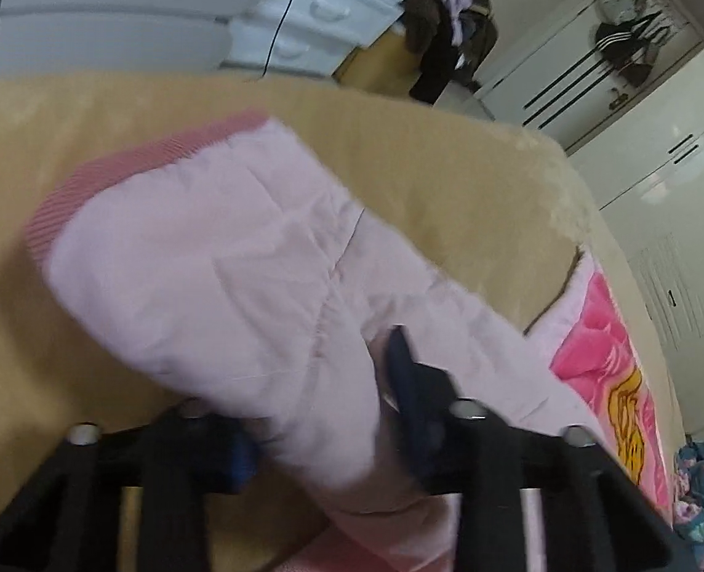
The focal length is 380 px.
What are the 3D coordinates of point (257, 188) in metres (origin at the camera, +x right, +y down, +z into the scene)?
(-0.041, -0.042, 0.157)

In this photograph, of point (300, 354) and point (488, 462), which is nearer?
point (488, 462)

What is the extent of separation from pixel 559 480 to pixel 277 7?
1.113 meters

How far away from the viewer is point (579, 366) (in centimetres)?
33.9

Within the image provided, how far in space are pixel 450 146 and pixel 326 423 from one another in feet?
1.300

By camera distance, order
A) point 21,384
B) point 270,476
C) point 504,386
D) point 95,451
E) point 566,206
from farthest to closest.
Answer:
point 566,206 > point 504,386 > point 270,476 > point 21,384 > point 95,451

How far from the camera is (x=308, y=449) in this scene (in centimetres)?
9.9

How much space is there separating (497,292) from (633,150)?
94.25 inches

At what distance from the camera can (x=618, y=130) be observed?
71.85 inches

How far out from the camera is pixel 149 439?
0.234ft

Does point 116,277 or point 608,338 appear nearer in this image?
point 116,277

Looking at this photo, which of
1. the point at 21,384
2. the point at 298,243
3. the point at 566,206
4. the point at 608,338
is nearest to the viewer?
the point at 21,384

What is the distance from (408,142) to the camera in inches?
13.62

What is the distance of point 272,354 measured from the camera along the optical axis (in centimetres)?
10.9

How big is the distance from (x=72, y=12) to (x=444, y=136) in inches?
28.64

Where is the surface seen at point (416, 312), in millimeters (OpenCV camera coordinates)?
(29, 12, 167)

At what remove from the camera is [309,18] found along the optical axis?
2.959ft

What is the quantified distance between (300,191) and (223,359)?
0.096 m

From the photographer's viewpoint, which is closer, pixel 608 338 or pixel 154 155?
pixel 154 155

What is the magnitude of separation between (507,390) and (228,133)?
7.37 inches

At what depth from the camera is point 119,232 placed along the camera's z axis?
0.109 m

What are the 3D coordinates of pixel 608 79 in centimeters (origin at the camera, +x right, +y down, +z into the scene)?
(204.6, -152.7, 212.3)

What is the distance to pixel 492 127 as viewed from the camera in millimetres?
623
